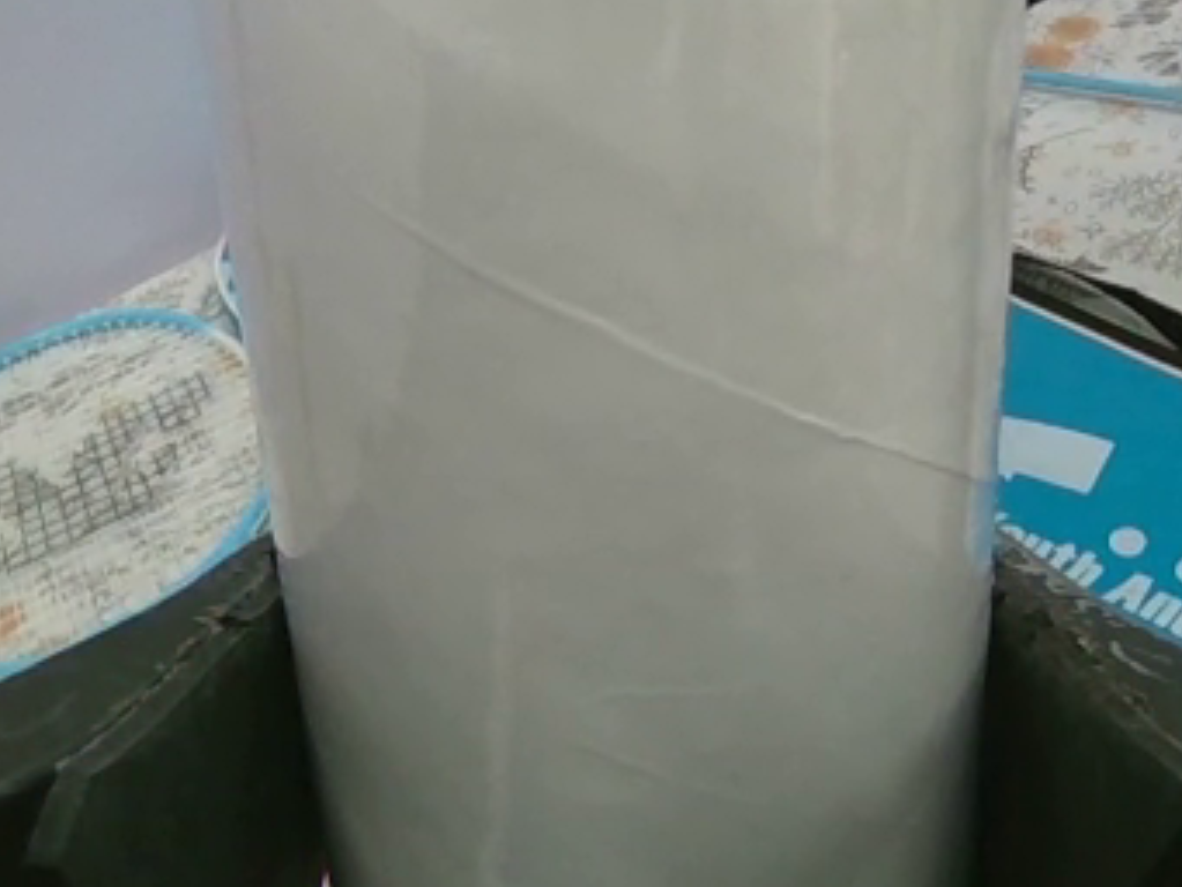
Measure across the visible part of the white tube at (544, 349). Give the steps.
Real size ≈ 5.2 cm
Opposite edges: (254, 349), (1000, 349)
Size in the image = 1000 − 254 = 746 px
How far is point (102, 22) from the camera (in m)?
0.676
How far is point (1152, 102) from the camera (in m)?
0.689
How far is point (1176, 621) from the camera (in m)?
0.430
